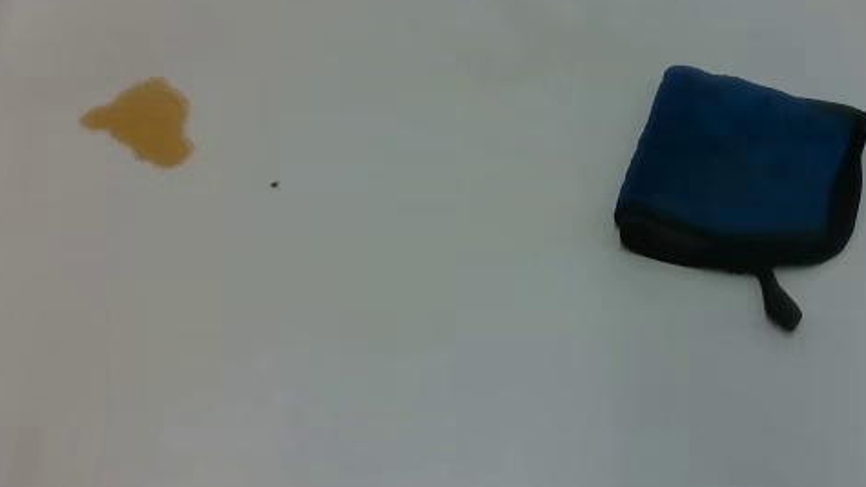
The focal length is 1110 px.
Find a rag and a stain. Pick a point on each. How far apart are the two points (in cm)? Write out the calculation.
Rag: pixel (739, 190), depth ≈ 56.2 cm
Stain: pixel (144, 123), depth ≈ 60.7 cm
Offset in the image plane ≈ 31.9 cm
Depth offset = 60.7 - 56.2 = 4.5 cm
Total distance = √(offset in the image plane² + depth offset²) = √(31.9² + 4.5²) = 32.2 cm
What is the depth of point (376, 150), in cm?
59.7
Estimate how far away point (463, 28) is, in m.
0.64
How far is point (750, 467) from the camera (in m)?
0.50
